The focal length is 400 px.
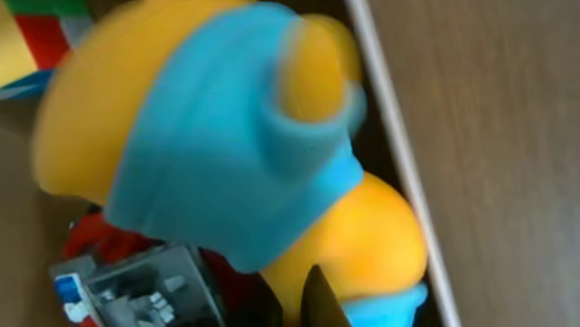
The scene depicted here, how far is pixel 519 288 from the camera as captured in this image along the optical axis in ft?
0.67

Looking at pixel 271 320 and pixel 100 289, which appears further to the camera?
pixel 100 289

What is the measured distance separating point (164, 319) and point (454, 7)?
17.3 centimetres

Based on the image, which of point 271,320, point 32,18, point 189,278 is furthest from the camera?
point 32,18

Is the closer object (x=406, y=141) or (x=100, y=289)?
(x=100, y=289)

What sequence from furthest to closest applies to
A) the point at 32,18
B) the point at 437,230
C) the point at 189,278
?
the point at 437,230 → the point at 32,18 → the point at 189,278

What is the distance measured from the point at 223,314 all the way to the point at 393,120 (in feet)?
0.37

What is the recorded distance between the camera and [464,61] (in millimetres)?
174

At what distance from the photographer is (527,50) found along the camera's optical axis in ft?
0.55

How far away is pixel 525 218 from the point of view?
0.630ft

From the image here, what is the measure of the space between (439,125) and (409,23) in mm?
49

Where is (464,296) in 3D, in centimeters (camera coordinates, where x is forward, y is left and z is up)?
(21.2, -9.3, -7.1)

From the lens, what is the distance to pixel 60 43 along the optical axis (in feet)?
0.57

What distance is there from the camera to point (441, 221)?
201 millimetres

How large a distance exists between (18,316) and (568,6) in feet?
0.89

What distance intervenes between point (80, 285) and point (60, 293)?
0.01 m

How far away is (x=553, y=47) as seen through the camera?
16.5cm

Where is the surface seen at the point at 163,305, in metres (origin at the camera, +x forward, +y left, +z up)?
(0.148, 0.046, -0.052)

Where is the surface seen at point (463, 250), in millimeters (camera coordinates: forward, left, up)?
(204, -89, -44)

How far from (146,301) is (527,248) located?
178 mm

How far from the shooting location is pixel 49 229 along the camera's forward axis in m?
0.20

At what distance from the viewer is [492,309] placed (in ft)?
0.69
